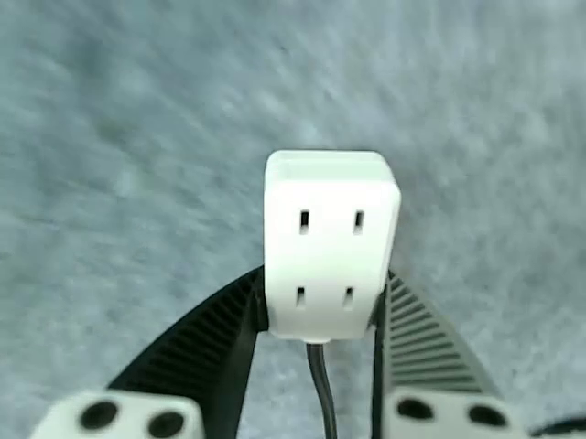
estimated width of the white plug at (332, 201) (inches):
1.2
